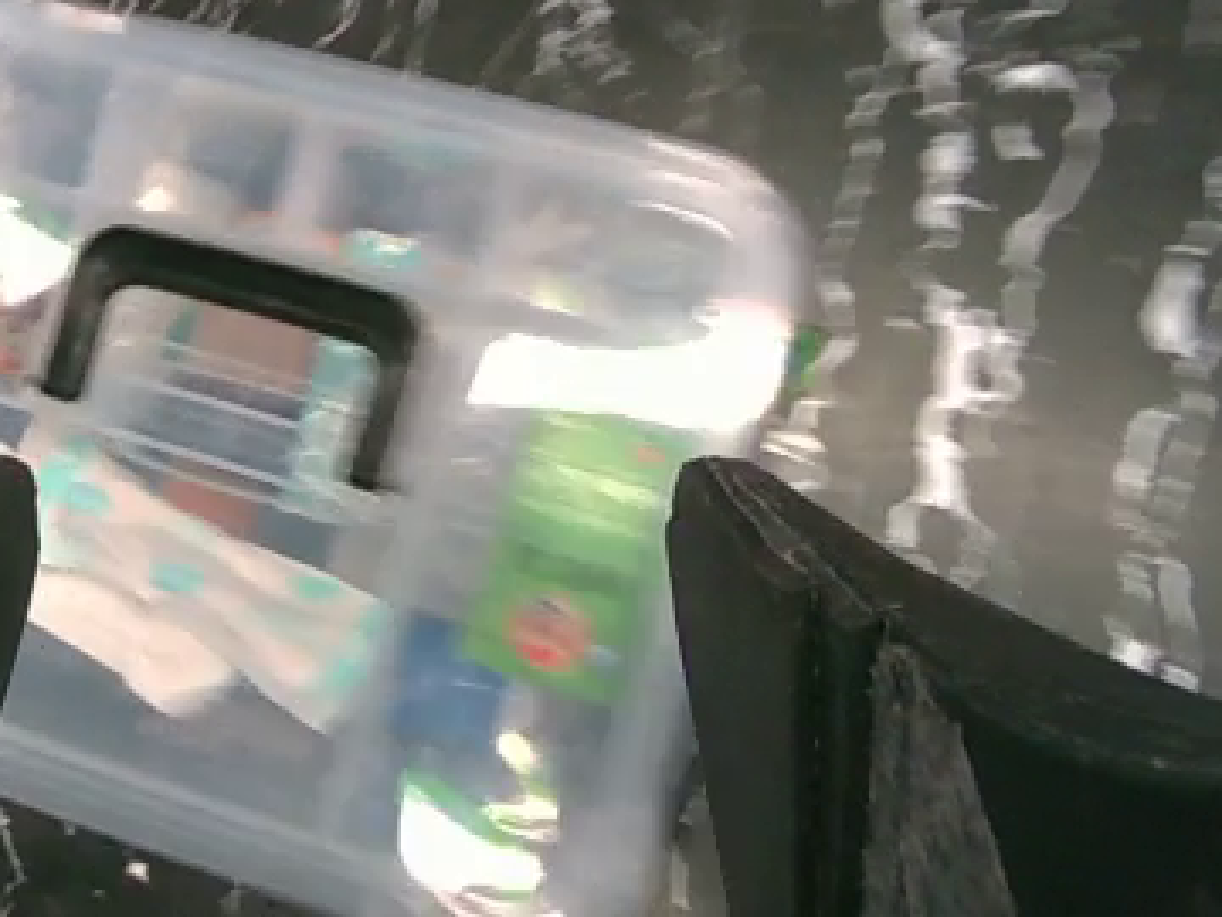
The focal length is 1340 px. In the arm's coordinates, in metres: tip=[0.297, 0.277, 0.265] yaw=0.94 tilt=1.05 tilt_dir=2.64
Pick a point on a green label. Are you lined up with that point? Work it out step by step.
Green label: pixel (561, 616)
Where the gripper would land if lowered vertically: (495, 510)
Gap right in the picture ≈ 0.013 m
Gap up in the picture ≈ -0.021 m
Picture right, in the arm's axes = (cos(yaw), sin(yaw)) = (cos(0.94), sin(0.94)) = (0.590, 0.808)
Picture up, in the arm's axes = (-sin(yaw), cos(yaw)) = (-0.808, 0.590)
Move = gap right × picture right + gap up × picture up = 0.013 × (0.590, 0.808) + (-0.021) × (-0.808, 0.590) = (0.025, -0.002) m
Target = tip + move = (0.297, 0.277) + (0.025, -0.002) = (0.322, 0.275) m
Distance to move = √(0.025² + (-0.002)²) = 0.025 m
Lined up (within 0.02 m)? 0.025 ≥ 0.02, so no
